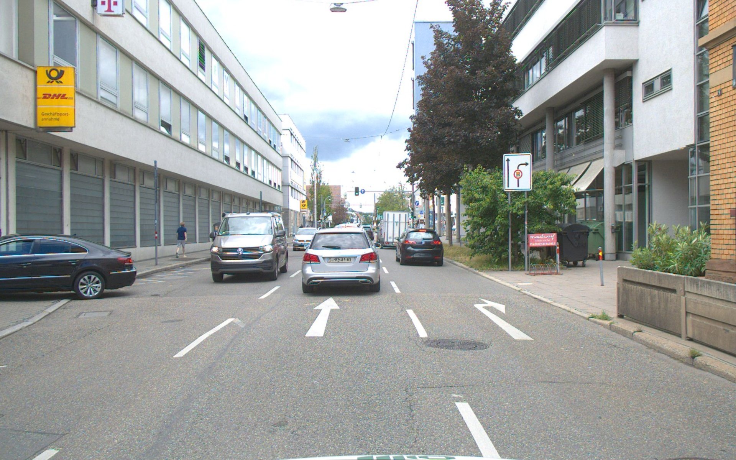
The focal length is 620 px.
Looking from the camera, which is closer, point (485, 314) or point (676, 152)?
point (485, 314)

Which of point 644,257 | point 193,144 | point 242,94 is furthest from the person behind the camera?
point 242,94

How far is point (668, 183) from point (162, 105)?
72.1 ft

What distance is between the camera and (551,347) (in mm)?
8022

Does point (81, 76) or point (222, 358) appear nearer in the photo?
point (222, 358)

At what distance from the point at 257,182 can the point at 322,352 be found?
48485 mm

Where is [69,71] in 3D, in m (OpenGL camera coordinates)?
(-8.46, 4.10, -17.19)

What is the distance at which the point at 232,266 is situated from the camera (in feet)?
58.9

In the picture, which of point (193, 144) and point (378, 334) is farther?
point (193, 144)

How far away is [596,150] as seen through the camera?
1053 inches

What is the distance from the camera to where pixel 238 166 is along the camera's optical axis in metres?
47.5

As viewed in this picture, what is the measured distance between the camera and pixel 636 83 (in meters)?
22.9

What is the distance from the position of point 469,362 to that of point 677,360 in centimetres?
260

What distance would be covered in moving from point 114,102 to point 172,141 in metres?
5.58

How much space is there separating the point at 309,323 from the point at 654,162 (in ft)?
58.7

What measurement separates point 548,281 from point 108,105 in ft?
54.2

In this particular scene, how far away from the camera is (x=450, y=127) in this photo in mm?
29615

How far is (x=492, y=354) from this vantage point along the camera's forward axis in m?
7.53

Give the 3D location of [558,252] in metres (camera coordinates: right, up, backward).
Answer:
(5.59, -0.75, -18.80)

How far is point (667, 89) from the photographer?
2063 centimetres

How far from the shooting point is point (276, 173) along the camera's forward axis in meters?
68.2

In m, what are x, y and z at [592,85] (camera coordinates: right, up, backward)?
(9.37, 5.76, -26.59)

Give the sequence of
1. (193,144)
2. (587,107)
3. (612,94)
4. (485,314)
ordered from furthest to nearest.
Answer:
(193,144) → (587,107) → (612,94) → (485,314)
